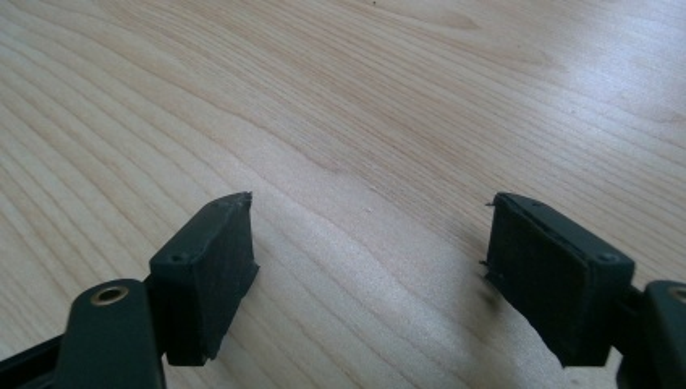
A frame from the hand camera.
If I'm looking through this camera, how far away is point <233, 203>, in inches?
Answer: Around 3.2 inches.
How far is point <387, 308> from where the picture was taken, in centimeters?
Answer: 9.8 centimeters.
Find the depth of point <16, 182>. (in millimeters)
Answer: Approximately 117 millimeters.
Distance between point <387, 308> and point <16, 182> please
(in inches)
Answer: roughly 5.0 inches
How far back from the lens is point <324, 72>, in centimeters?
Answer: The depth is 13.9 centimeters.
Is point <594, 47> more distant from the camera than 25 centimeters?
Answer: no
